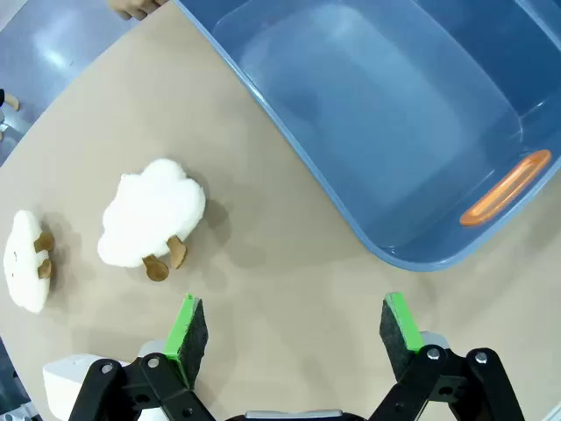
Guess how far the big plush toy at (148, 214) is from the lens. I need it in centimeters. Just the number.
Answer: 23.4
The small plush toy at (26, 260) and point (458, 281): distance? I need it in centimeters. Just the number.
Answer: 40.3
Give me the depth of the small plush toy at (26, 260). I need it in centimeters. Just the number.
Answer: 24.2
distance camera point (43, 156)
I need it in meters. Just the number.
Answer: 0.294
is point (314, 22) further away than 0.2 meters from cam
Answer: yep
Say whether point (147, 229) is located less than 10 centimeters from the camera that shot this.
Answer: nope
